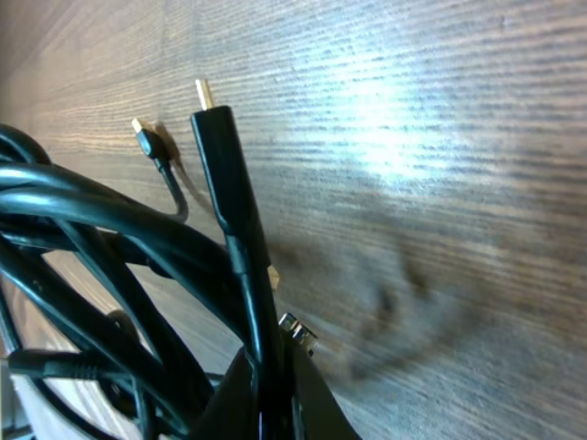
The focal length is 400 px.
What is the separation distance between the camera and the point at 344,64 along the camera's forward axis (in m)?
0.14

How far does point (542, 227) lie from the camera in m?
0.10

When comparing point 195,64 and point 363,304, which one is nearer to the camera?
point 363,304

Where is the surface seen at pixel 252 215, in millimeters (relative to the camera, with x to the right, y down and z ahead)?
(-8, -1, 73)

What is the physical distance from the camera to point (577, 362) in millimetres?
93

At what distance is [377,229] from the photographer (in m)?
0.13

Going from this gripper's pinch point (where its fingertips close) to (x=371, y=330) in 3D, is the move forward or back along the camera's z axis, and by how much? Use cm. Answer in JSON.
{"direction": "forward", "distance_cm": 3.8}

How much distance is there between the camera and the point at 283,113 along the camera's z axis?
0.16 m

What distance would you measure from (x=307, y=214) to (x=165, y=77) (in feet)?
0.45

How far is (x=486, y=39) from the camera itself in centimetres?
10.4

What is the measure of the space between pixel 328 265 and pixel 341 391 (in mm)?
45

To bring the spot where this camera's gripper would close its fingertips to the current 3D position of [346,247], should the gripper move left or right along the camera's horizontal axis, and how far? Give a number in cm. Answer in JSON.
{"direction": "right", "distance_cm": 2.3}

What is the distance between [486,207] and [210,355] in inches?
6.07

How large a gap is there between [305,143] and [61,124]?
0.34m

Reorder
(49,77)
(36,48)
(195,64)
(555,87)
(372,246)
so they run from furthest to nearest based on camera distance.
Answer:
(36,48) > (49,77) > (195,64) > (372,246) > (555,87)

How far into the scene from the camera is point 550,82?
95 millimetres

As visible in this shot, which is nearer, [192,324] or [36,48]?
[192,324]

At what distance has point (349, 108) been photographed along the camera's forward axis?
0.14 m

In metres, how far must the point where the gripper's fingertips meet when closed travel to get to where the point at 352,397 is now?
0.06

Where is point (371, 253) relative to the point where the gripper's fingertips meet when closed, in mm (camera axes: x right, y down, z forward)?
(30, -24, 37)

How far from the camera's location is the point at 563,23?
0.09 meters

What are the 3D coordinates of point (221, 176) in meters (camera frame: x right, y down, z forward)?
(-0.013, -0.008, 0.072)

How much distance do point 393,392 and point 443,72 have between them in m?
0.10

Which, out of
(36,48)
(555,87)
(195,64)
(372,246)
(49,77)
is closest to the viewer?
(555,87)

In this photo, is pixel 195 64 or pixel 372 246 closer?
pixel 372 246

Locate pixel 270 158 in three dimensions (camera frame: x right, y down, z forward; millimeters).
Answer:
(-10, -26, 165)
